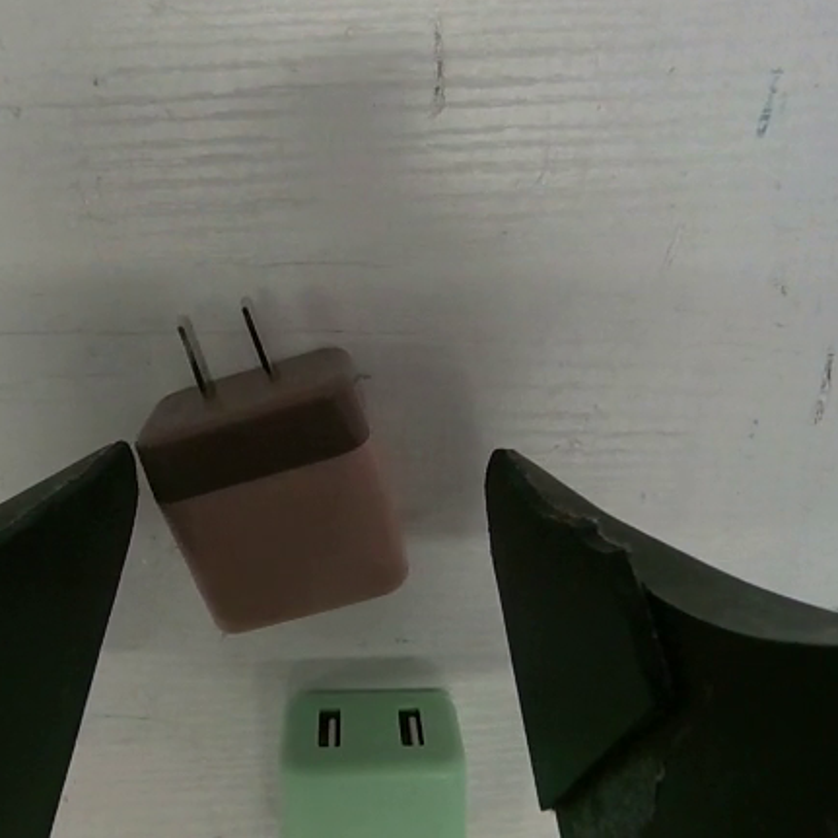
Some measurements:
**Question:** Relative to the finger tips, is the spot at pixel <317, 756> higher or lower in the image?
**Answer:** The spot at pixel <317, 756> is lower in the image.

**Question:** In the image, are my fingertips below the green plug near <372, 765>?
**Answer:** No.

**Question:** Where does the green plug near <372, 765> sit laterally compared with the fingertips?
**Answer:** For the green plug near <372, 765>: 0.5 in right.

